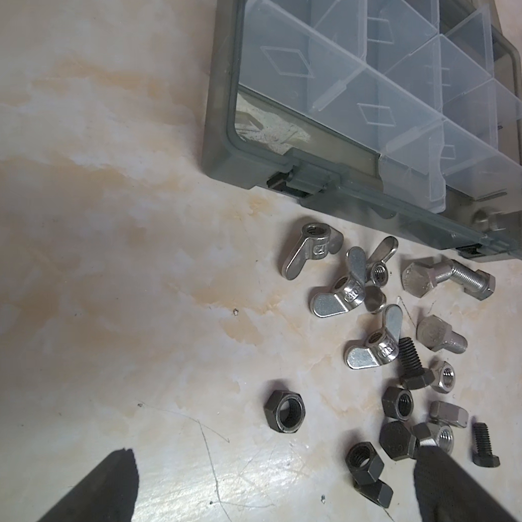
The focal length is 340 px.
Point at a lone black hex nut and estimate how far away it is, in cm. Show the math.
Position in the image: (283, 412)
Edge pixels: (266, 402), (303, 420)
Apparent size = √((303 - 266)² + (420 - 402)²) = 41 px
Physical size ≈ 2.4 cm
Distance from the camera = focal length · physical size / apparent size = 340 · 2.4 / 41 = 19.9 cm
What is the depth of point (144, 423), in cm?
16.0
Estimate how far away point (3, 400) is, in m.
0.134
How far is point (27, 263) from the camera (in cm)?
14.4
